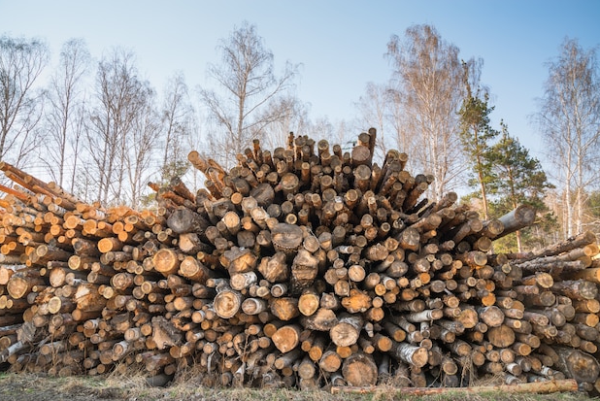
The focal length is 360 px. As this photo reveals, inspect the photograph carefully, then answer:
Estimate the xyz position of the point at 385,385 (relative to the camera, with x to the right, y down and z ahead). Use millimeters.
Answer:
(840, 1813, 3487)

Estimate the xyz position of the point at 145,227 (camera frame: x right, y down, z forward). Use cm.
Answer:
(-195, 34, 450)

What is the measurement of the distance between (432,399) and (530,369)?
4.06 feet

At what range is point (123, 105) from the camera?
57.3 ft

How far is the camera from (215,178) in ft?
16.0

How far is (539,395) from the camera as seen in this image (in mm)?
3456

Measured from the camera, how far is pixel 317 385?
12.2 ft

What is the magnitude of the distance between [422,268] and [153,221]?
320 centimetres

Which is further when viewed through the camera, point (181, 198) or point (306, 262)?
point (181, 198)

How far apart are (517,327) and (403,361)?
1233 mm

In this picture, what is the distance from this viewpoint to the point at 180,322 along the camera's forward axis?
13.2ft

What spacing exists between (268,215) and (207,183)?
1.11 m

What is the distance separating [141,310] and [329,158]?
2.92m

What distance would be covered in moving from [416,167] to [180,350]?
1660 cm

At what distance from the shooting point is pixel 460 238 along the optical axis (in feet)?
13.8

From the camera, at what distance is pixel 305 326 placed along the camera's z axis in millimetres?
3984

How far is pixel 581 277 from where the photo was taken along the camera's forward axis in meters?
4.23

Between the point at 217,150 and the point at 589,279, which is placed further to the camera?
the point at 217,150

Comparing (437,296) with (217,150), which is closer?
(437,296)

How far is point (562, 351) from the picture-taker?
12.5ft

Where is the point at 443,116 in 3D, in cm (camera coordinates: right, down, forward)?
(671, -391, 1672)
